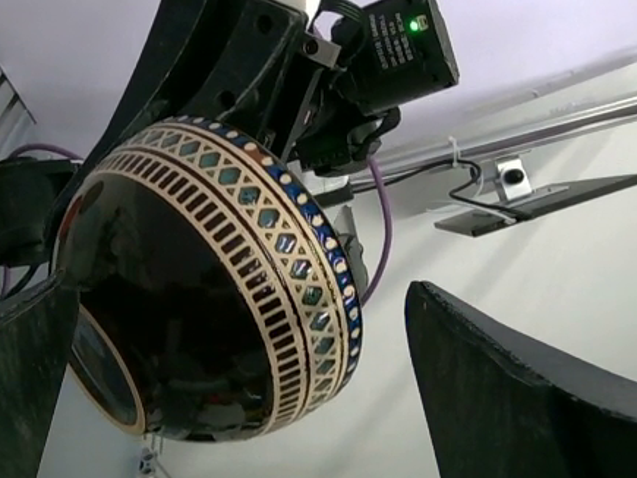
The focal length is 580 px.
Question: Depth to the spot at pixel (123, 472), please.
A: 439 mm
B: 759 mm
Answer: B

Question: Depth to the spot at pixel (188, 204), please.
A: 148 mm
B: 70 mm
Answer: A

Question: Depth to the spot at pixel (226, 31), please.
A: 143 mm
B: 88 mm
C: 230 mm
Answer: C

